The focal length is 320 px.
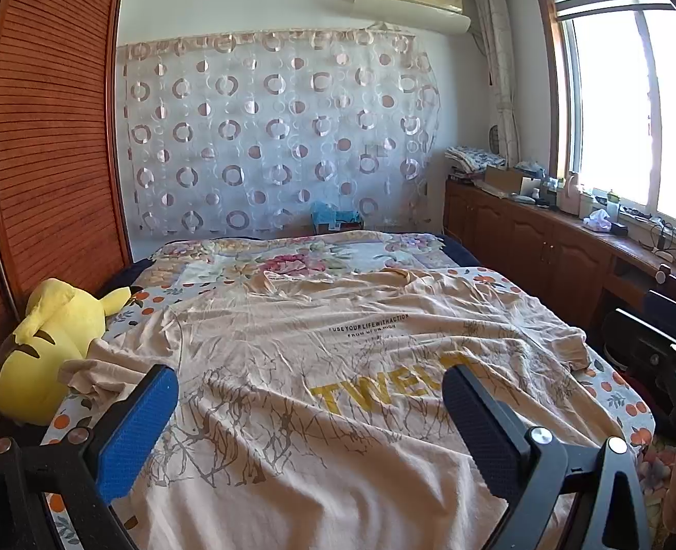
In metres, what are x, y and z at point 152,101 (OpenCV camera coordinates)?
(-1.187, -1.154, 1.601)

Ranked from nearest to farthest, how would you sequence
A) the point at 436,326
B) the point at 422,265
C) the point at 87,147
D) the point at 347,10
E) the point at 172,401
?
1. the point at 172,401
2. the point at 436,326
3. the point at 87,147
4. the point at 422,265
5. the point at 347,10

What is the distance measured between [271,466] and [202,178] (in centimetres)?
203.8

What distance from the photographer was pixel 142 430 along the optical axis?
0.239 ft

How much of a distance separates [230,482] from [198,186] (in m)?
2.05

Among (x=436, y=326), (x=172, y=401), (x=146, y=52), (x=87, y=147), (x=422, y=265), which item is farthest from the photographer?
(x=146, y=52)

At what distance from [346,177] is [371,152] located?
24.7cm

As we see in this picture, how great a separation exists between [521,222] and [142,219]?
7.848 feet

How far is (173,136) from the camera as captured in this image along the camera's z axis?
1.74 metres

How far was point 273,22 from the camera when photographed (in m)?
1.59

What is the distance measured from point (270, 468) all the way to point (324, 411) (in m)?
0.07

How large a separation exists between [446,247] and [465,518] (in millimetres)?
1408

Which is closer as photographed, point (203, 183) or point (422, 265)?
point (422, 265)

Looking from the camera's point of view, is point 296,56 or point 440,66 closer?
point 296,56

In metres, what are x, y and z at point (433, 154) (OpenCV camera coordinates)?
(0.701, -0.867, 2.123)

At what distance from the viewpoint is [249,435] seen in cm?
23.7

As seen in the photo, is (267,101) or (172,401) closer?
(172,401)

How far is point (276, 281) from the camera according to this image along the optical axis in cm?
49.9

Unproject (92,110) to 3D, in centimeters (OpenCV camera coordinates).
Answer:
(-86.4, -60.7, 77.5)

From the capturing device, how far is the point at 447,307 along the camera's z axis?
17.39 inches

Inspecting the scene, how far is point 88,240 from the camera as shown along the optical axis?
84.2 cm

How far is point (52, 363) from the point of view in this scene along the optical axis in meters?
0.40

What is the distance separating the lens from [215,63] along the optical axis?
1.61 m
